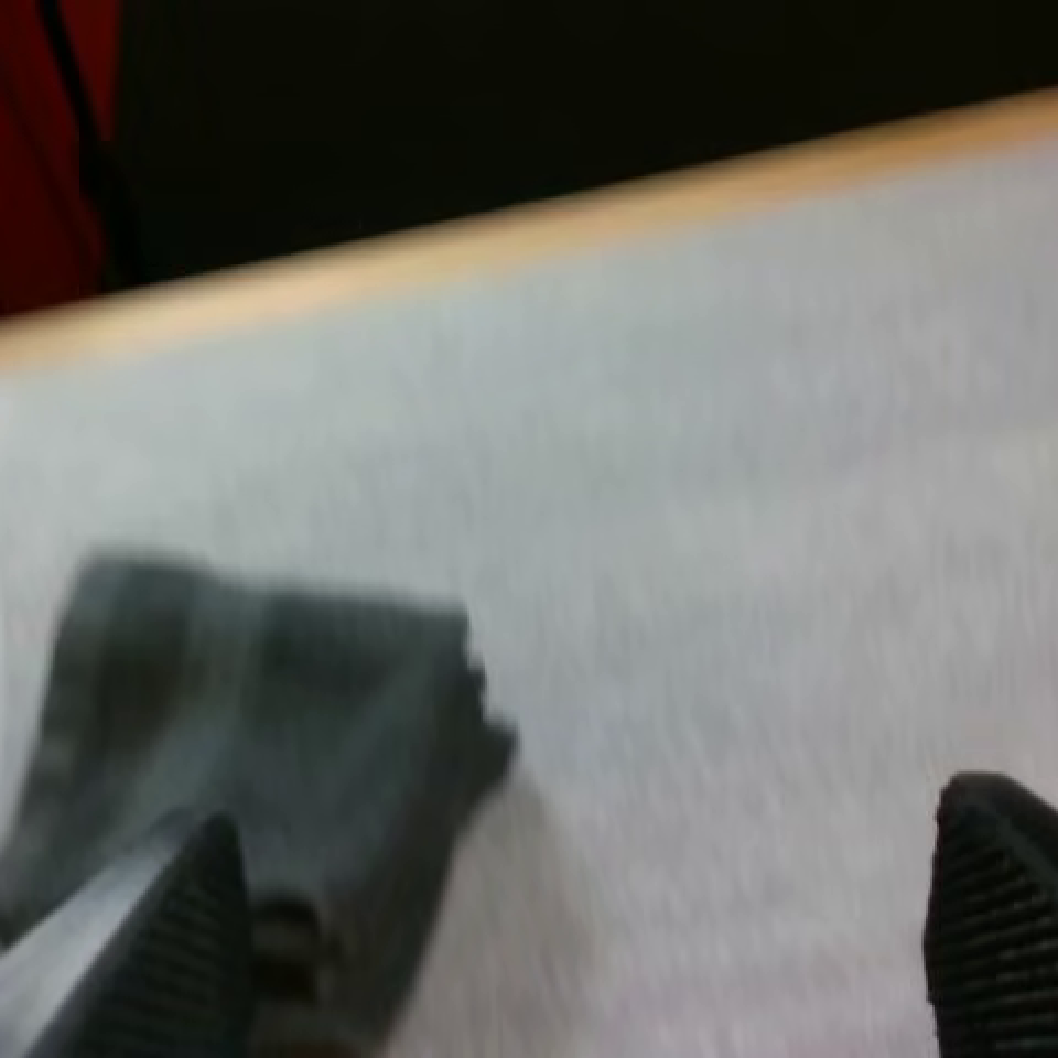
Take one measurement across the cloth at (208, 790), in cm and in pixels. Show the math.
Actual size ~ 14.8 cm
Edges: (40, 745), (449, 855)
Apparent size = sqrt((449 - 40)**2 + (855 - 745)**2) = 424 px
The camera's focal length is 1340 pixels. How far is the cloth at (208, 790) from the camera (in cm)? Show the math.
Depth = focal length * actual size / apparent size = 1340 * 14.8 / 424 = 46.8 cm
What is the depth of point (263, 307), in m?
0.796
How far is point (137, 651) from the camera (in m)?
0.480
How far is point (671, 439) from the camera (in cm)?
65.7
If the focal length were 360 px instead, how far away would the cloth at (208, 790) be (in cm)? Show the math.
Depth = focal length * actual size / apparent size = 360 * 14.8 / 424 = 12.6 cm
